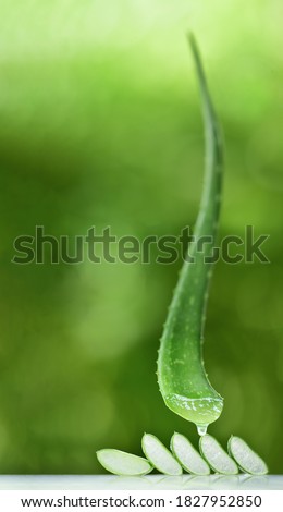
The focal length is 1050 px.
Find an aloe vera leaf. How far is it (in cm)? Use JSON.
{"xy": [193, 294], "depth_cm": 97.7}
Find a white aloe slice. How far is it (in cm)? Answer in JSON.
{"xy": [123, 463], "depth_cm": 97.2}
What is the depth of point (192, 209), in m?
0.983
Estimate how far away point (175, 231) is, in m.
0.982
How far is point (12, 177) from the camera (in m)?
0.984
